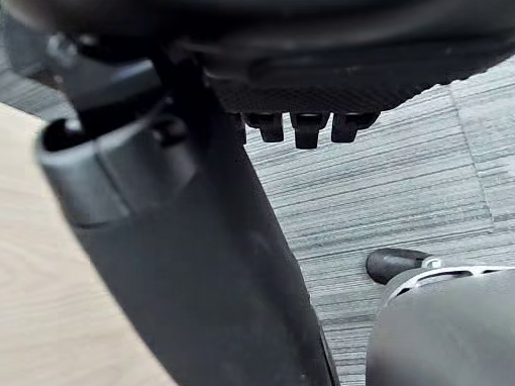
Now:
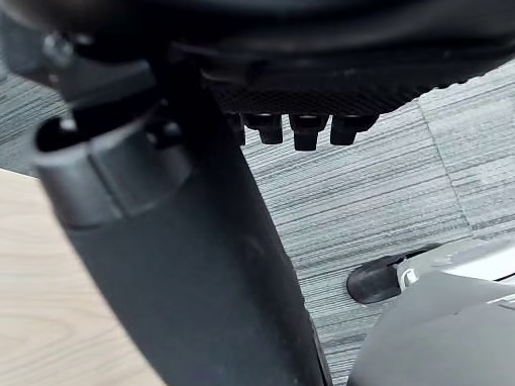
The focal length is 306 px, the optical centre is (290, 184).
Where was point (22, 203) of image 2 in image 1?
hidden
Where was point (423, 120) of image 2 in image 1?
[453, 107]
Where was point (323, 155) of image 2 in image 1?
hidden
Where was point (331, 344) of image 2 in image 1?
[340, 321]
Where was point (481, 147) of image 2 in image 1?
[511, 137]
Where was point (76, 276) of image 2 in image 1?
hidden
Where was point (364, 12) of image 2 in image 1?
on the gripper
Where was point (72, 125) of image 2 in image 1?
on the gripper
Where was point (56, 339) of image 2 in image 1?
[85, 284]
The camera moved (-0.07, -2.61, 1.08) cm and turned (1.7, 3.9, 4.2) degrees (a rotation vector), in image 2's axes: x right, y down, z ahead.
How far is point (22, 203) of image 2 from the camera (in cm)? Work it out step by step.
Match in image 1: hidden, so can't triangulate
Depth by eye ≈ 40.0 cm
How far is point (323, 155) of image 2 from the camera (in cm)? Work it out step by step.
Match in image 1: hidden, so can't triangulate
Depth by eye ≈ 65.8 cm
